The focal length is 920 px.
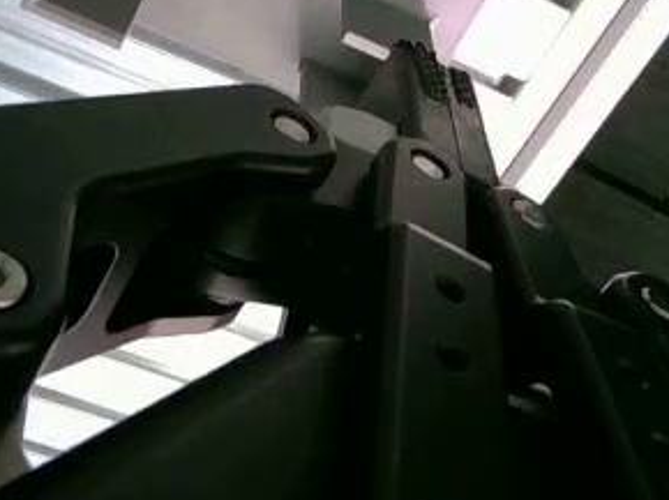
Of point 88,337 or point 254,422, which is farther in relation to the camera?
point 88,337

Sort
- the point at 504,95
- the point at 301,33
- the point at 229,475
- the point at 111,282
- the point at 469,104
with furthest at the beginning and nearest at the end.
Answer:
the point at 504,95
the point at 301,33
the point at 469,104
the point at 111,282
the point at 229,475

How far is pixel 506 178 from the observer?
1.211 feet

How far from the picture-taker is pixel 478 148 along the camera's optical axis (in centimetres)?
14.5

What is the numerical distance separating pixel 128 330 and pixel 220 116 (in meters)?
0.028

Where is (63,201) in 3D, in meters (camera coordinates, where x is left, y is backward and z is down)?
(0.025, -0.086, -0.005)

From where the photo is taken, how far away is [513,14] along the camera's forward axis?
32.4 centimetres

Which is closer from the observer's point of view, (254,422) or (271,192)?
(254,422)

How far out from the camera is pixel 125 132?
0.099 m

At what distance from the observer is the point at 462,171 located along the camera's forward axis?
0.126 meters

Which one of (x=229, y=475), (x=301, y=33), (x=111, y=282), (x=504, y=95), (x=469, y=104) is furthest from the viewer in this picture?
(x=504, y=95)

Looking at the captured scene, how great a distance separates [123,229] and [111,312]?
0.014 metres

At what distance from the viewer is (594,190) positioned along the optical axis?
1401 millimetres

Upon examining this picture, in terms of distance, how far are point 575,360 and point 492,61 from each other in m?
0.256

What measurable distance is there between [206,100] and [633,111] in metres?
1.304

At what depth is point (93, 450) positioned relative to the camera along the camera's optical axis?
7.0 cm

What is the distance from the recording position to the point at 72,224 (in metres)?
0.085

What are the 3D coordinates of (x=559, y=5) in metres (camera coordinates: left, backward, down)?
(-0.082, -0.323, -0.089)

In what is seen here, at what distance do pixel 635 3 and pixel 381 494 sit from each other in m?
0.296

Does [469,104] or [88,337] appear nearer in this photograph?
[88,337]

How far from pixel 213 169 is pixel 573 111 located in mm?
271

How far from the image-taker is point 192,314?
0.113 metres

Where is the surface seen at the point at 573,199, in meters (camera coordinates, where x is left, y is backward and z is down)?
(-0.372, -1.413, -0.080)
